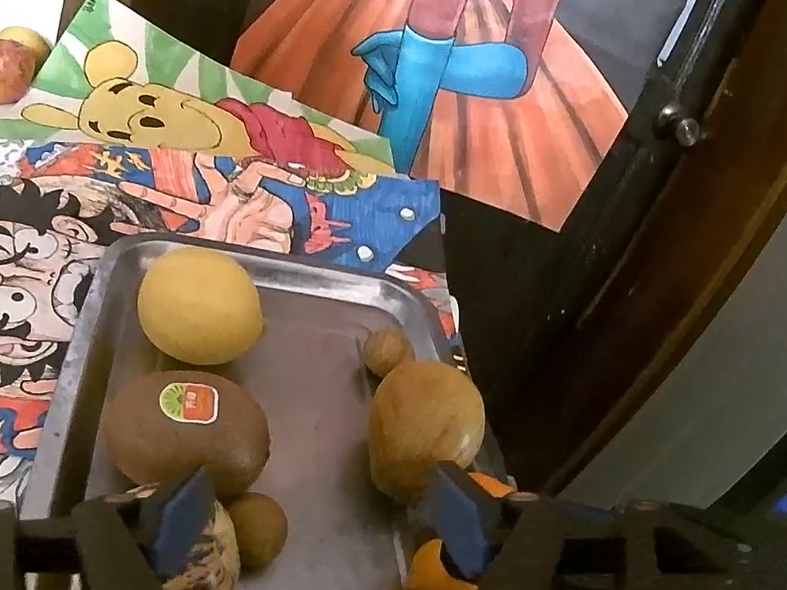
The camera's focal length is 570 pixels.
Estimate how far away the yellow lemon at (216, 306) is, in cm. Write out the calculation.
Physical size ≈ 5.9 cm
Opposite edges: (137, 306), (260, 306)
Size in the image = 260 - 137 = 123 px
Distance from the camera = focal length * physical size / size in the image = 570 * 5.9 / 123 = 27.3 cm
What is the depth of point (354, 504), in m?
0.24
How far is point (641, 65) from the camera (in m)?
0.70
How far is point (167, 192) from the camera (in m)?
0.38
